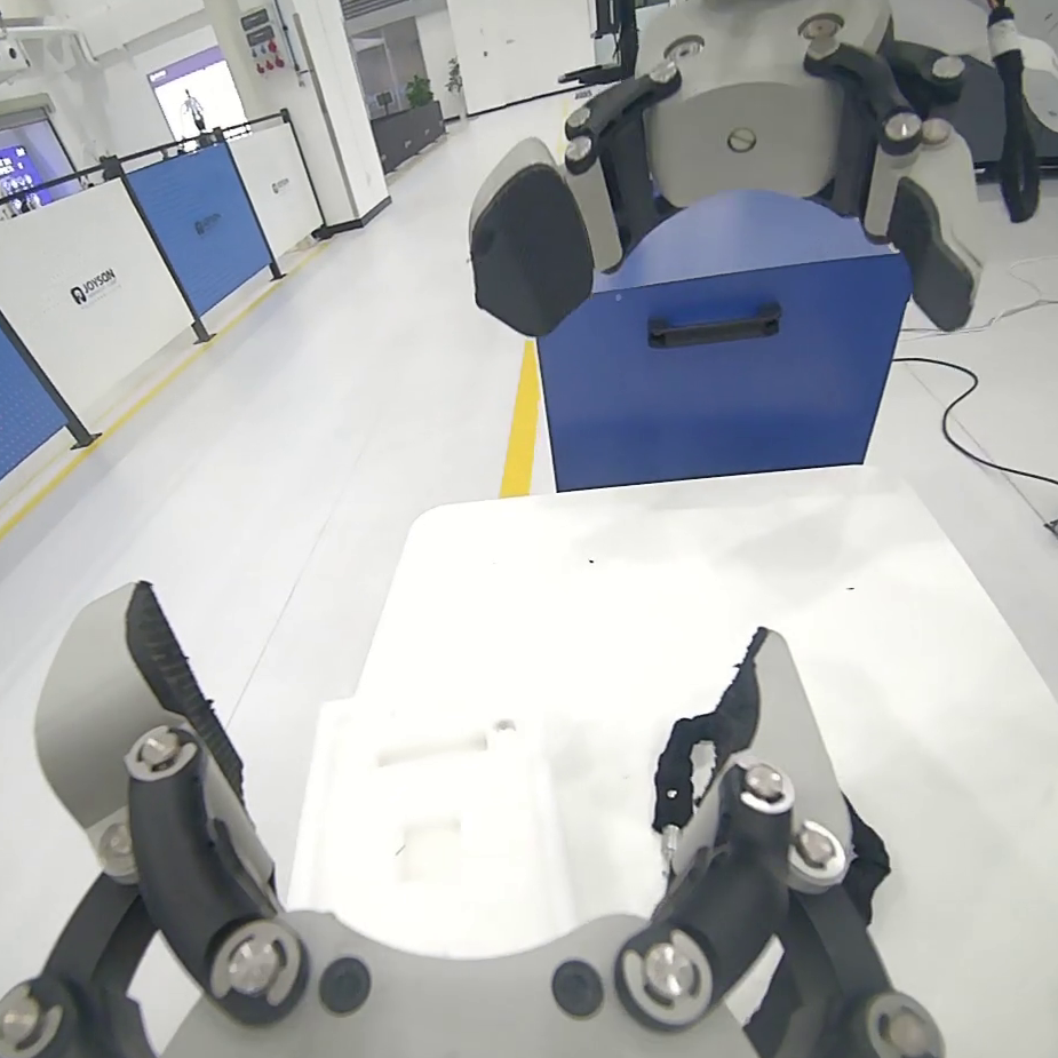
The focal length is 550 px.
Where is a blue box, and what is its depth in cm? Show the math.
Position in the image: (673, 376)
Endpoints: (539, 351), (901, 318)
Span in the image = sqrt((901 - 539)^2 + (351 - 318)^2) = 364 px
Real span: about 40.6 cm
Depth = focal length * real span / span in the image = 550 * 40.6 / 364 = 61.3 cm
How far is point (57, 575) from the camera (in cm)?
208.7
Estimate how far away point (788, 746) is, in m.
0.089
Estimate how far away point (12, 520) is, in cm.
258.2
